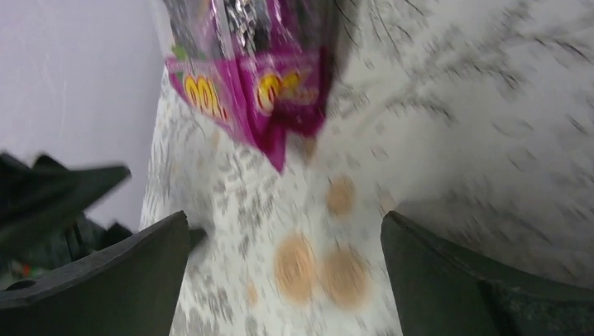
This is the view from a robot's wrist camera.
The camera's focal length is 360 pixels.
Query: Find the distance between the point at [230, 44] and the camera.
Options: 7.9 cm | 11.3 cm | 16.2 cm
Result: 16.2 cm
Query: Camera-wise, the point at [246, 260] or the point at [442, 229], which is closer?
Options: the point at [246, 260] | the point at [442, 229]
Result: the point at [442, 229]
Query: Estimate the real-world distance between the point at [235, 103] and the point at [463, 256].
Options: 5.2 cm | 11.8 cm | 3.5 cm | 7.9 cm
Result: 11.8 cm
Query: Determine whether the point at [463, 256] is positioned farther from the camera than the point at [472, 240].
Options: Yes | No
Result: No
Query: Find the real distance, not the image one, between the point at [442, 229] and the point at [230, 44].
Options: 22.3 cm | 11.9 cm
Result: 11.9 cm
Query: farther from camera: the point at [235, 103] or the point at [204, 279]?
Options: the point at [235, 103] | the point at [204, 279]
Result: the point at [204, 279]
